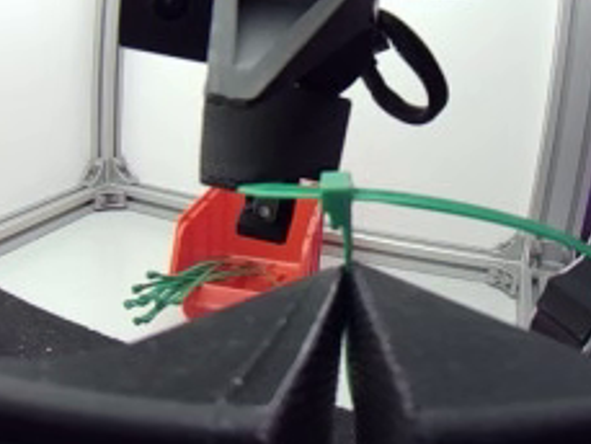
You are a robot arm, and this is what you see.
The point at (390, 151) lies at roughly 832 millimetres from the camera.
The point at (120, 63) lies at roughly 930 millimetres from the camera.
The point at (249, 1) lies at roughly 160 millimetres from the camera.
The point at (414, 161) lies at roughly 825 millimetres from the camera.
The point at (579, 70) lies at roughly 669 millimetres from the camera.
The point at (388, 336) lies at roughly 68 millimetres from the camera.
